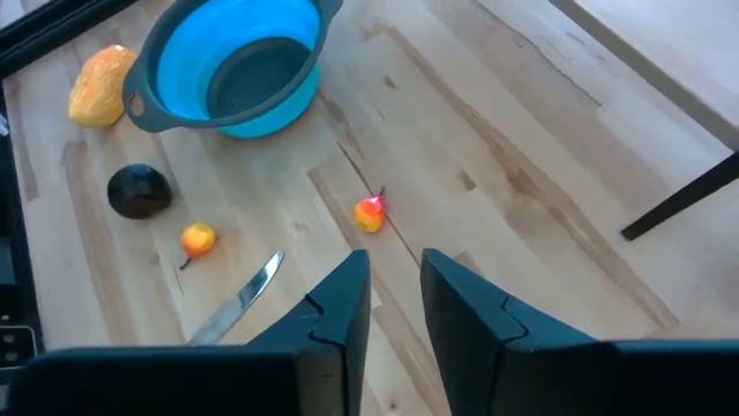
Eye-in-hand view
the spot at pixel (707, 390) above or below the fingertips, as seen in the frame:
below
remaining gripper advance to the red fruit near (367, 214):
8.7 inches
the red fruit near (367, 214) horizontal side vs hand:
left
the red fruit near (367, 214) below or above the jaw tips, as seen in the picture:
above
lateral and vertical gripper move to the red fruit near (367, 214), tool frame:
left by 0.4 inches, down by 2.8 inches
